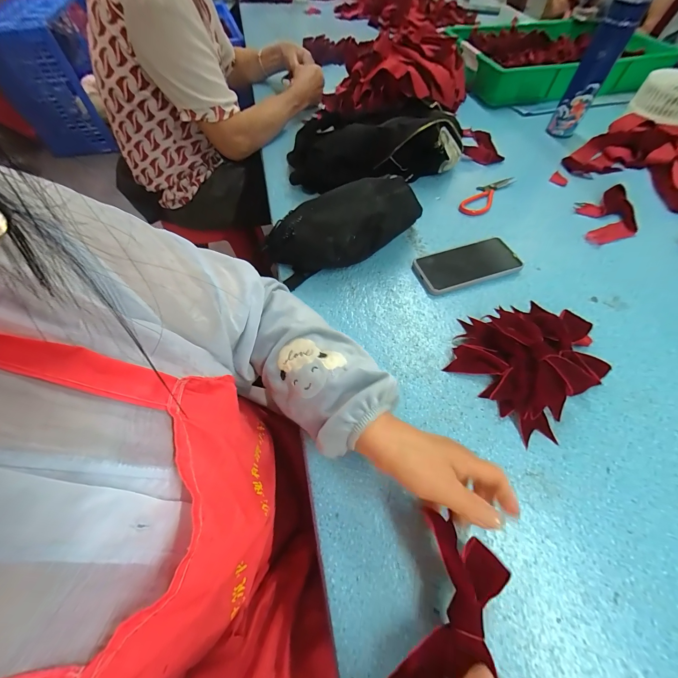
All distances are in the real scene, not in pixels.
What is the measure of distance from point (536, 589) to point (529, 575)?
0.011 meters

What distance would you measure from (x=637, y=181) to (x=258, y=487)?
0.881 metres

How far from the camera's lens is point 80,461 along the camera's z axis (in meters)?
0.166

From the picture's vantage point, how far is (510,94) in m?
0.761

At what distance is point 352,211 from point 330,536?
41.3cm

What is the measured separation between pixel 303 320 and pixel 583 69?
789 millimetres

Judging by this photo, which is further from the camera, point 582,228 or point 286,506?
point 582,228

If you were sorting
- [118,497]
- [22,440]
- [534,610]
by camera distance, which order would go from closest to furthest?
[22,440] < [118,497] < [534,610]

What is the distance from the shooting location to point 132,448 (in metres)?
0.186

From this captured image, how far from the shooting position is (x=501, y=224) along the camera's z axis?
0.537 metres

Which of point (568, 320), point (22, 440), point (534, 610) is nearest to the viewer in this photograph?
point (22, 440)

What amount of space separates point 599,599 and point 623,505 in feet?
0.315

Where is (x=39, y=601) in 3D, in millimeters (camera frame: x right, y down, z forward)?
(-148, 130, 146)

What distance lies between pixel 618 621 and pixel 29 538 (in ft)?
1.449

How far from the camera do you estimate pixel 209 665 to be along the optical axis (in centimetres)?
31.3

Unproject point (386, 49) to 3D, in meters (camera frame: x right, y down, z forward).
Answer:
(0.101, -0.612, 0.626)

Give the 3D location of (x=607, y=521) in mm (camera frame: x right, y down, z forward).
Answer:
(273, 185, 301)

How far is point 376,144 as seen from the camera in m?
0.549

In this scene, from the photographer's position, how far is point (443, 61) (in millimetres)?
675

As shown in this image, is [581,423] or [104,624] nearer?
[104,624]

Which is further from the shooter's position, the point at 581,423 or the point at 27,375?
the point at 581,423

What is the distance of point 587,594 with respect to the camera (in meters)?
0.271

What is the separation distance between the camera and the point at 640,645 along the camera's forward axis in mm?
253
